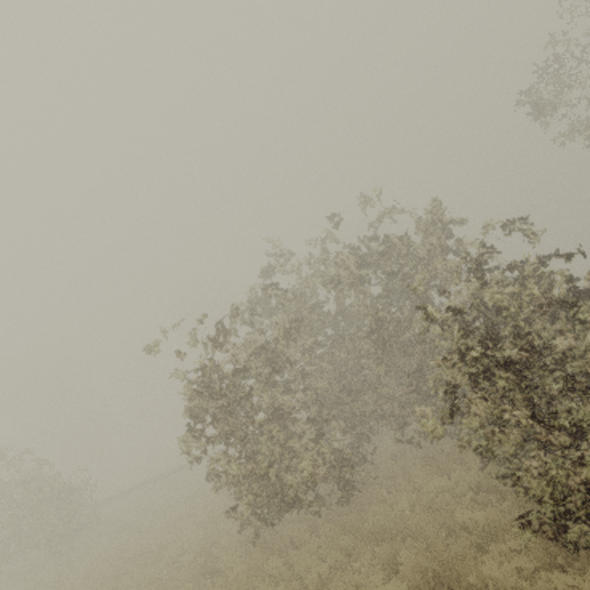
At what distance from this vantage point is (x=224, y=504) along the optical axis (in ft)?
64.6

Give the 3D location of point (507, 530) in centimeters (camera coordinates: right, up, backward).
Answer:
(347, -389, -884)

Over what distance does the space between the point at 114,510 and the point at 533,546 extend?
28.2 meters

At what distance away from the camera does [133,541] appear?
746 inches

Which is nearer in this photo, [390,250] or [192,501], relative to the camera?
[390,250]

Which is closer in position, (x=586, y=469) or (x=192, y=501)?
(x=586, y=469)

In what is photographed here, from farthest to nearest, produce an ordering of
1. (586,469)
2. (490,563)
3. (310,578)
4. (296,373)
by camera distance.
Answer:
(296,373)
(310,578)
(490,563)
(586,469)

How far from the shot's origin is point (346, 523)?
39.6ft

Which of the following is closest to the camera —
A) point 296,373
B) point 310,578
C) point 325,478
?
point 310,578

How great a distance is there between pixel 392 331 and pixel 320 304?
2.54 m

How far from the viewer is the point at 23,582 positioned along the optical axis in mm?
20012

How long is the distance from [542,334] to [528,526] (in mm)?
2669

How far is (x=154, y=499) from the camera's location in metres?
28.0

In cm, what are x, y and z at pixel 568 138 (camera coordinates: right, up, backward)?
(928, 539, -1839)

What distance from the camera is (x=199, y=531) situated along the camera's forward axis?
1704 centimetres

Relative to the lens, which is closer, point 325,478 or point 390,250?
point 325,478

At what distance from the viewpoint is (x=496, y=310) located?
8.63 metres

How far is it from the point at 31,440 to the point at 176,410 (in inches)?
911

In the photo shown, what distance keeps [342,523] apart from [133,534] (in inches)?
471

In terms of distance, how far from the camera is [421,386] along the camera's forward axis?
1339cm
